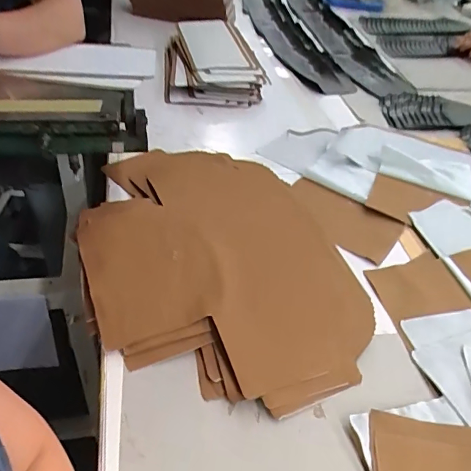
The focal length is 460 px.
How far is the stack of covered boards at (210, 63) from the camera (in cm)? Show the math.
Endpoints: (164, 81), (270, 81)
True size ≈ 24.5 cm
Size in pixels = 270 - 164 = 106 px
Distance from the camera = focal length · true size / size in pixels = 460 · 24.5 / 106 = 106.3 cm
